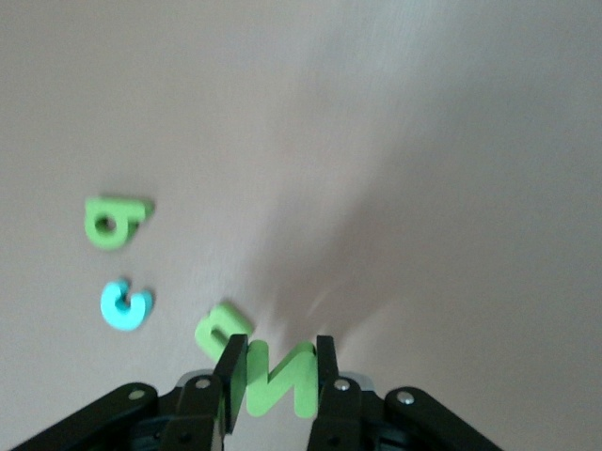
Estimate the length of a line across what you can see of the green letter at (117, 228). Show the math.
True size ≈ 2.5 cm
Endpoints: (117, 247), (119, 198)
Size in pixels = √((119 - 117)² + (247 - 198)²) = 49 px
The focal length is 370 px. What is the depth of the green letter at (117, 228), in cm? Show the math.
Distance = focal length · true size / size in pixels = 370 · 2.5 / 49 = 18.9 cm
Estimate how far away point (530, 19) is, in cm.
16.6
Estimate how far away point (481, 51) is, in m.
0.169
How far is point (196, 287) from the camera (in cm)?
19.2
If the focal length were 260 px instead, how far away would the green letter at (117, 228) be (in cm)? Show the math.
Distance = focal length · true size / size in pixels = 260 · 2.5 / 49 = 13.3 cm
